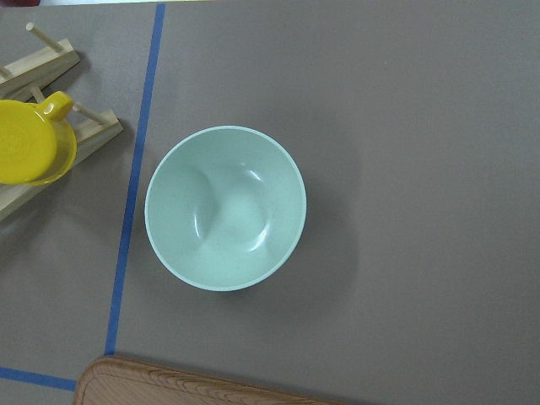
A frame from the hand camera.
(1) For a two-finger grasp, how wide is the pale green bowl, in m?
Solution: Around 0.134 meters across.
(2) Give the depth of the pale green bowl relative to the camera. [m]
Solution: Its depth is about 0.370 meters.
